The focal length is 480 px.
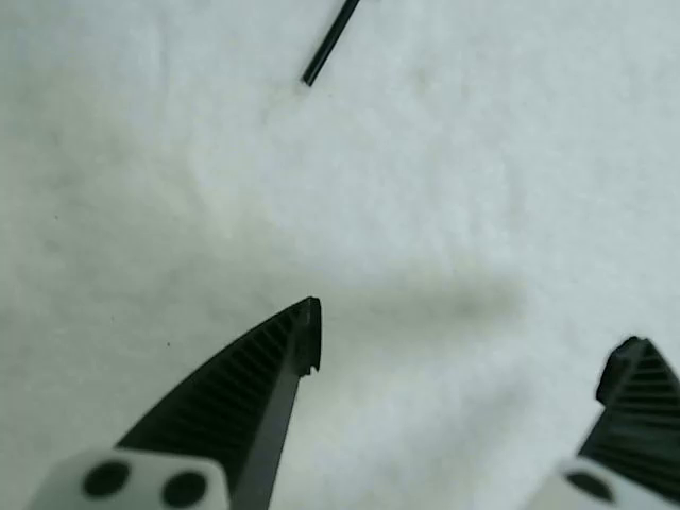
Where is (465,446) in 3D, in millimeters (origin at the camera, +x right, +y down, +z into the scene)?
(39, 58, 143)

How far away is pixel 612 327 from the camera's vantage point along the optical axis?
14.1 centimetres

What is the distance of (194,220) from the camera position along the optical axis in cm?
14.2

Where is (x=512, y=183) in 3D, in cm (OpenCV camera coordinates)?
(5.2, -1.9, 14.1)

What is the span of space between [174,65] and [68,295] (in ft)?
0.245

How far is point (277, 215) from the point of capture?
142 mm

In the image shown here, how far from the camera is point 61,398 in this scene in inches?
5.66

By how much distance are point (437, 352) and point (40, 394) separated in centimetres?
11.8

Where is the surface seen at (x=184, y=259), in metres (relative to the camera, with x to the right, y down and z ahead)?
(-0.044, 0.003, 0.142)

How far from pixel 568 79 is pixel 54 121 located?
0.493 ft

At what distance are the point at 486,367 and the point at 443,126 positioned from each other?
0.071m

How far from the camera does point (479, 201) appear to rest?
0.141 metres

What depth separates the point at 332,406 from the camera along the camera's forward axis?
0.143m

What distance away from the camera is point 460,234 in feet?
0.463

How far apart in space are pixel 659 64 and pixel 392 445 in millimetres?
136

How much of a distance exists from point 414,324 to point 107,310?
9.1 cm

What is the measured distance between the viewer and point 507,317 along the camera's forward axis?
0.142 m

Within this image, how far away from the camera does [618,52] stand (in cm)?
14.0
